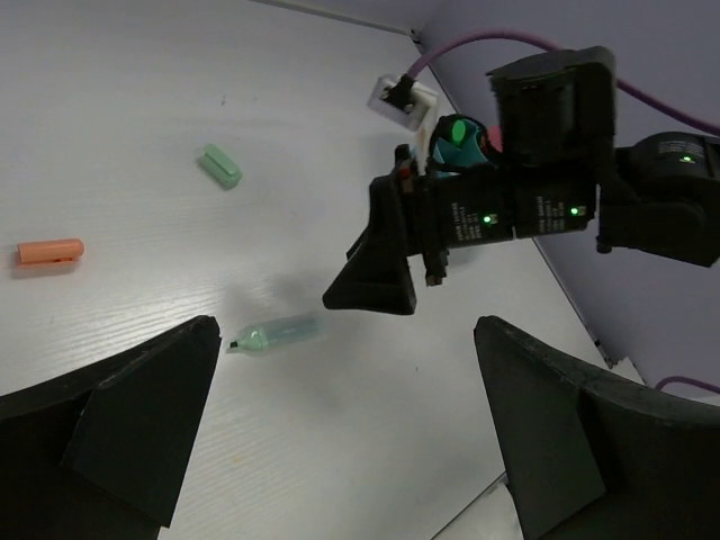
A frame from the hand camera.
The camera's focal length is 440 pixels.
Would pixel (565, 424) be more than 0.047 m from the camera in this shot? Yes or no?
yes
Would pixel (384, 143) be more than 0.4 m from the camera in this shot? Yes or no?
yes
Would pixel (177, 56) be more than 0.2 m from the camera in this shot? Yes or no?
yes
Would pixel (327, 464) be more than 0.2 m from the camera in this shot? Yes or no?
yes
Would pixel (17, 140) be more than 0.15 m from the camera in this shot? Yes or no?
yes
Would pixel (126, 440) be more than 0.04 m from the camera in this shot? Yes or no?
yes
